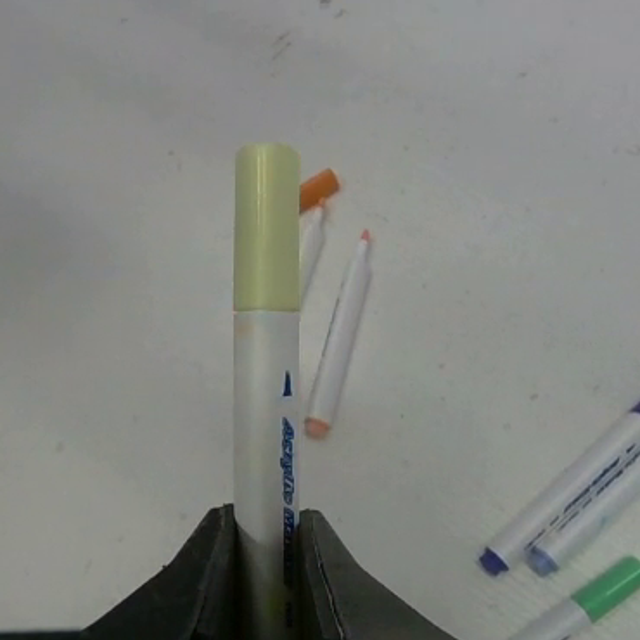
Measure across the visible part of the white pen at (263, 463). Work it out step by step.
True span ≈ 1.1 cm
Endpoints: (234, 463), (296, 463)
Span in pixels = 296 - 234 = 62 px
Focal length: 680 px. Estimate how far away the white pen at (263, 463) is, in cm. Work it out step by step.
Distance = focal length × true span / span in pixels = 680 × 1.1 / 62 = 12.1 cm
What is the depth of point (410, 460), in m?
0.319
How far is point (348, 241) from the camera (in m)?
0.361
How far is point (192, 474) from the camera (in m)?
0.348
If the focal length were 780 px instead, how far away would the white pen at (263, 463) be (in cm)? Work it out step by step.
Distance = focal length × true span / span in pixels = 780 × 1.1 / 62 = 13.8 cm
